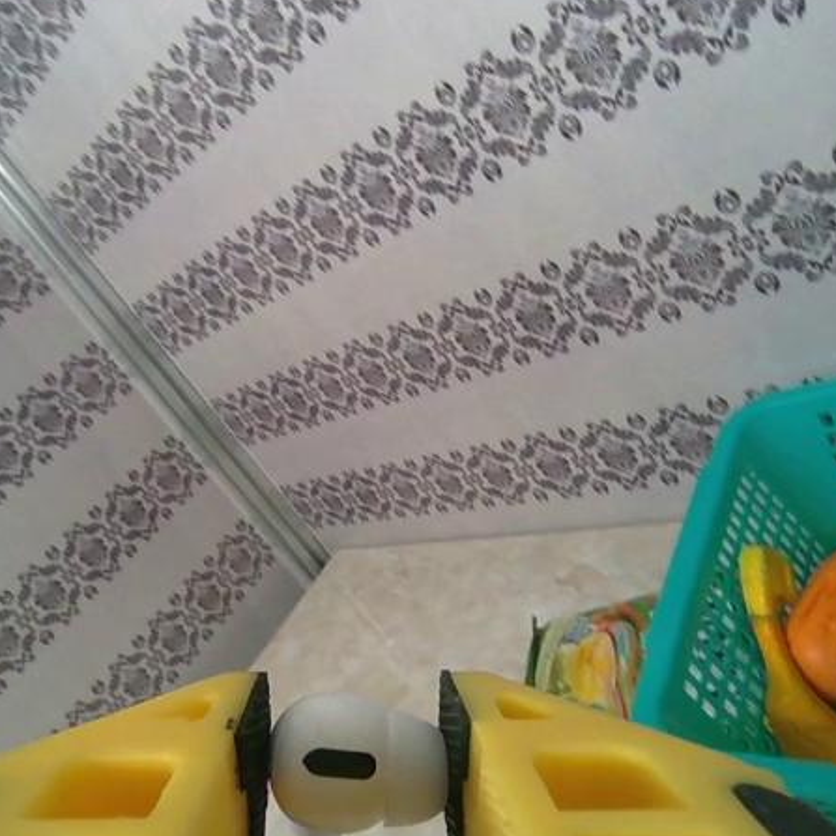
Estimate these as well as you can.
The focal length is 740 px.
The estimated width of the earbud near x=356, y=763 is 2.0 centimeters.
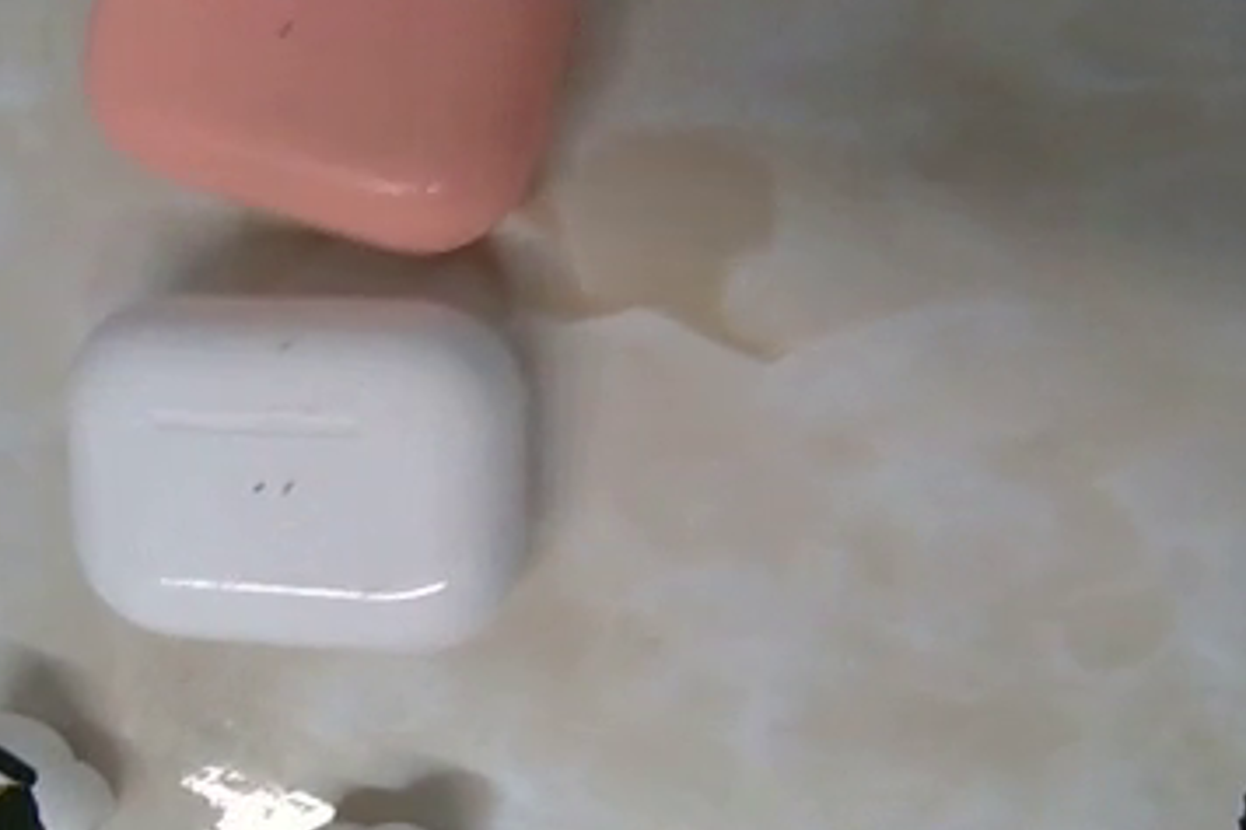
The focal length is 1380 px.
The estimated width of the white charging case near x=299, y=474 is 5.8 centimeters.
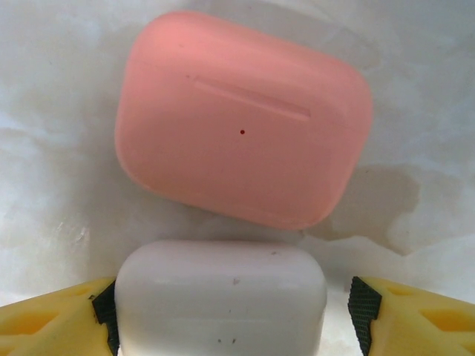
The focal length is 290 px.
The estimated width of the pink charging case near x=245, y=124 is 5.7 centimeters.
